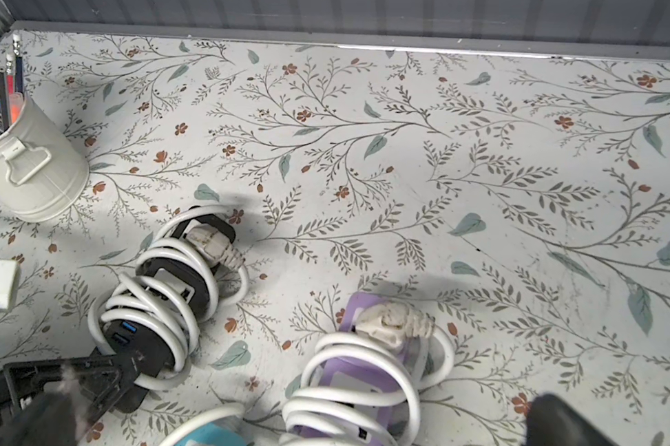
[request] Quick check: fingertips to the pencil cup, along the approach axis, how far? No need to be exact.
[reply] 333 mm.
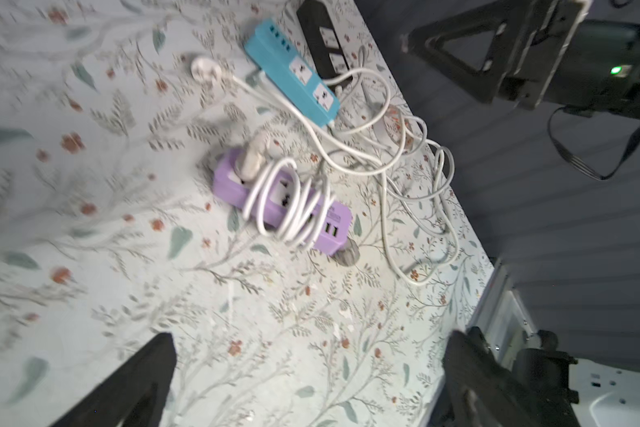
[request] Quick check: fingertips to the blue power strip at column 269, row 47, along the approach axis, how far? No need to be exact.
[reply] 352 mm.
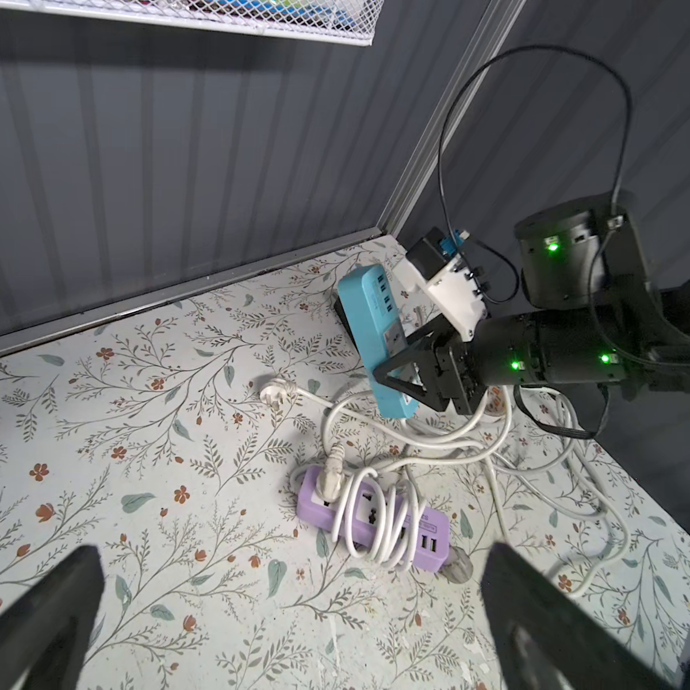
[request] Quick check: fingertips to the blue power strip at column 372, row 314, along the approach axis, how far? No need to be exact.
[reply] 304 mm.
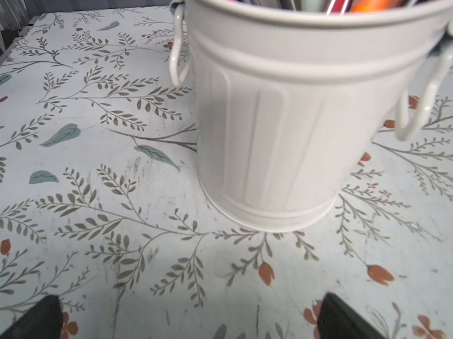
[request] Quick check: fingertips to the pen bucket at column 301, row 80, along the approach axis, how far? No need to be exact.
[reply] 17 mm.
